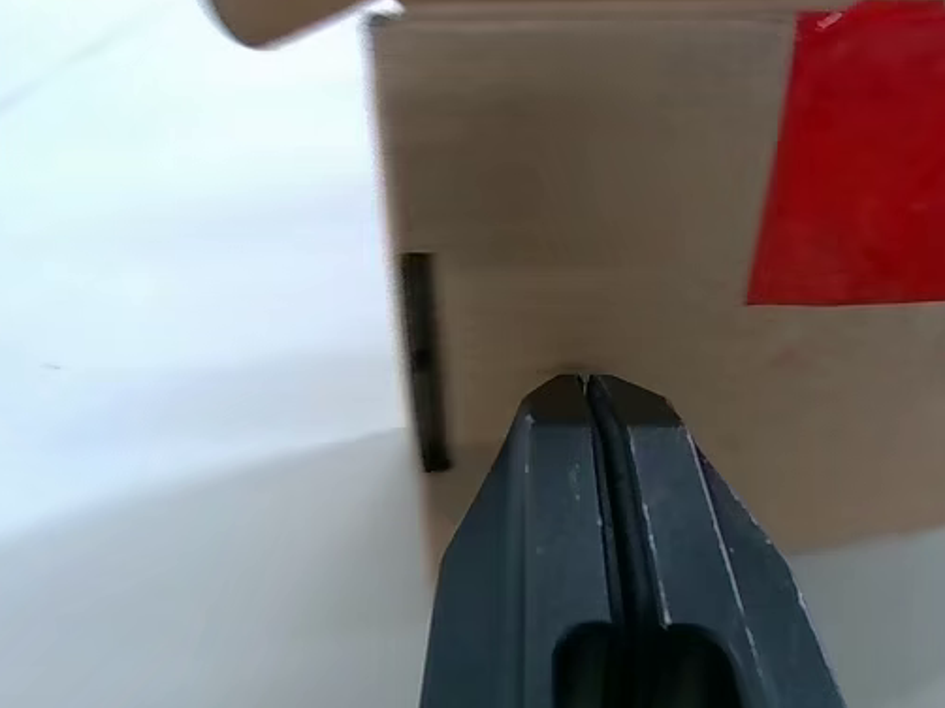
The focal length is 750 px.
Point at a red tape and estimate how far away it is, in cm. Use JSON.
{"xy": [915, 147], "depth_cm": 8.7}
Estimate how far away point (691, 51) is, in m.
0.080
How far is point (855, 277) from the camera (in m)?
0.096
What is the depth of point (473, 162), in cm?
8.4
